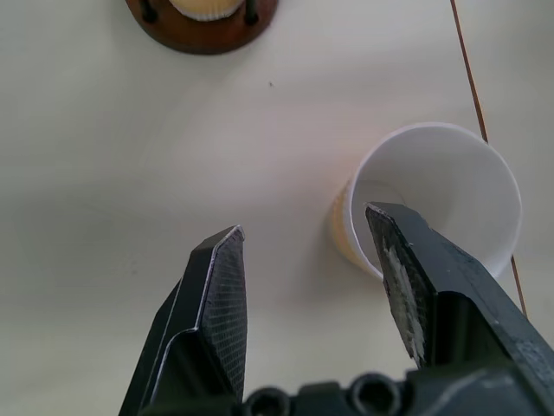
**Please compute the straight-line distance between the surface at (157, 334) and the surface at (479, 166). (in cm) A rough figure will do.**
approximately 16 cm

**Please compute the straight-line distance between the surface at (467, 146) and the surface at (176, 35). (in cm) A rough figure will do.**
approximately 18 cm

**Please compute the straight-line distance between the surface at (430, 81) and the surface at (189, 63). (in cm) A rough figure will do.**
approximately 16 cm

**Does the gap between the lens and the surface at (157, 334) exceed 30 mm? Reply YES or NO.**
YES

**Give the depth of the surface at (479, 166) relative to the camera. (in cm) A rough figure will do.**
approximately 16 cm

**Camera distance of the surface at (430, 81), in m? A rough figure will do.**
approximately 0.23 m

